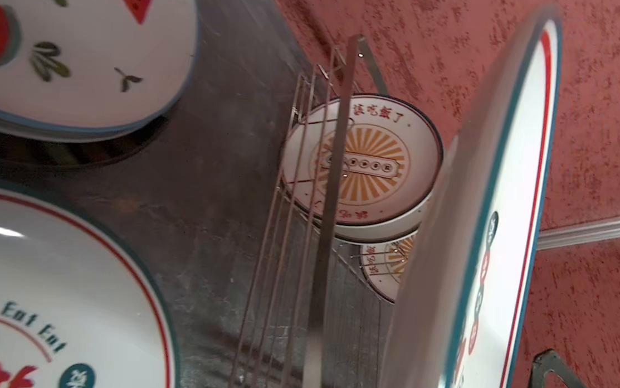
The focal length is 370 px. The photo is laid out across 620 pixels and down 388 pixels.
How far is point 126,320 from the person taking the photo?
9.27 inches

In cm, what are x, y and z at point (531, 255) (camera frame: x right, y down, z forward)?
(11.6, 3.0, 17.7)

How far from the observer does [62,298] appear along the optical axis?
216mm

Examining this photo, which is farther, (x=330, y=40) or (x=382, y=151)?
(x=330, y=40)

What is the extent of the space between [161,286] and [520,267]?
24.1 cm

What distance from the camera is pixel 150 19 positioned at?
0.292 m

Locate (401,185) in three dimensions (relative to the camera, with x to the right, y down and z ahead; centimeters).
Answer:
(9.9, -0.8, 38.6)

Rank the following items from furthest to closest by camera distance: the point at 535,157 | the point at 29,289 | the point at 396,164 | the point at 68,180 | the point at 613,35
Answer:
the point at 613,35
the point at 396,164
the point at 68,180
the point at 29,289
the point at 535,157

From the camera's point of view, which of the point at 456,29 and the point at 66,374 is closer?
the point at 66,374

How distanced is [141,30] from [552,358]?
34.9 centimetres

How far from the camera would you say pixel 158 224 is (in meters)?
0.299

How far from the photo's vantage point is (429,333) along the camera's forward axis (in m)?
0.062

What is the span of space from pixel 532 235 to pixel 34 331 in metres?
0.252

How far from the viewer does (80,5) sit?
0.835ft

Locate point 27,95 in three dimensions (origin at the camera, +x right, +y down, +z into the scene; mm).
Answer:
(-135, -44, 218)

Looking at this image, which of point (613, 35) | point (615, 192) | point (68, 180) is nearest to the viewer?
point (68, 180)

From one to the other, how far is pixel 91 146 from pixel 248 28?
268 mm

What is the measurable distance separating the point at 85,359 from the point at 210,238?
131 mm

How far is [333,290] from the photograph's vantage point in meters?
0.497

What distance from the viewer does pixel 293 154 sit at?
1.406ft

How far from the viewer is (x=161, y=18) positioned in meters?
0.298

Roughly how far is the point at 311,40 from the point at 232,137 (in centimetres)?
26.6
